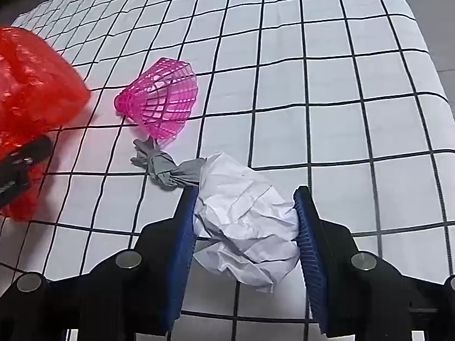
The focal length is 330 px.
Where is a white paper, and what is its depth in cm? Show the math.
Position in the image: (250, 222)
Edges: (228, 272), (264, 176)
Span in pixels = √((264 − 228)² + (272 − 176)²) = 103 px
True span ≈ 3.9 cm
Distance = focal length × true span ÷ span in pixels = 330 × 3.9 ÷ 103 = 12.5 cm
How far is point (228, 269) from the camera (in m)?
0.11
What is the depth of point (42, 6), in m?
0.55
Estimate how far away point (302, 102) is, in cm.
23.2
